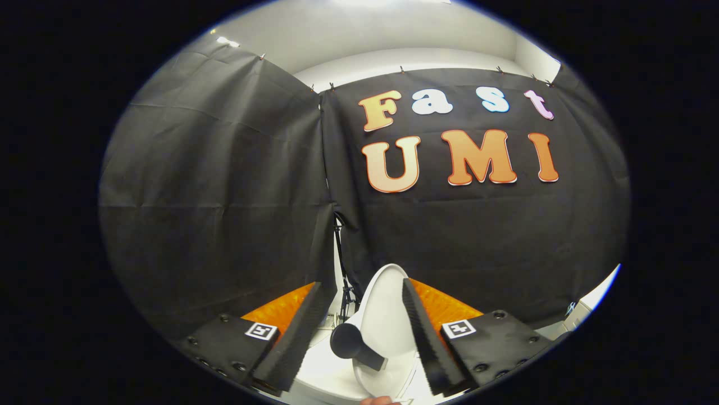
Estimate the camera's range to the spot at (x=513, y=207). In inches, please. Around 28 inches
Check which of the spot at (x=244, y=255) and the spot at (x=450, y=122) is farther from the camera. The spot at (x=450, y=122)
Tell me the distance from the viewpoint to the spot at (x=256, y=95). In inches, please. Around 24 inches
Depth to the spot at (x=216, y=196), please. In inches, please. Around 19 inches
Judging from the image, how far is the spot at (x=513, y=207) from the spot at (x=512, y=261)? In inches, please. Around 13 inches
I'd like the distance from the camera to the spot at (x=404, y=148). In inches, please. Around 38 inches
